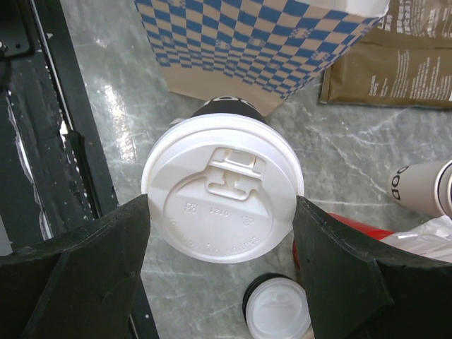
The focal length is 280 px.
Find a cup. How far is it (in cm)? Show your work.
Position in the image: (418, 186)
Endpoints: (419, 164), (419, 211)
Apparent size = 211 - 164 = 47 px
Physical size ≈ 6.6 cm
Depth = focal length * physical size / apparent size = 280 * 6.6 / 47 = 39.3 cm
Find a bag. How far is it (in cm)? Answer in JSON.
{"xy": [255, 51], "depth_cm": 22.0}
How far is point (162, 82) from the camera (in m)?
0.409
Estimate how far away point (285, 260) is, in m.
0.424
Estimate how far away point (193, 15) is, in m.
0.190
